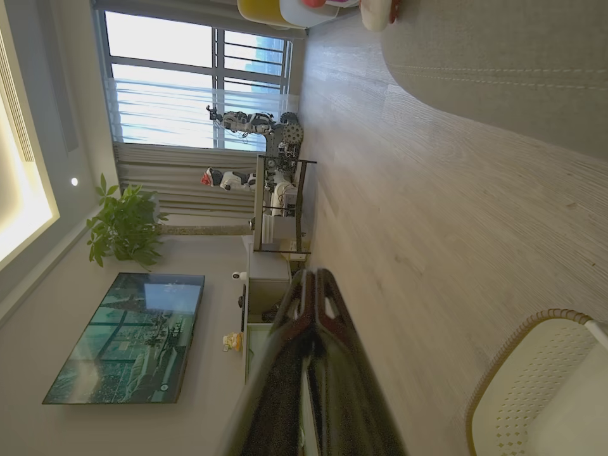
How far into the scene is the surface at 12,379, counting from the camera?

~218 cm

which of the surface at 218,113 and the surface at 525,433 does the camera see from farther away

the surface at 218,113

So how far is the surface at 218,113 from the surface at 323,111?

~167 cm

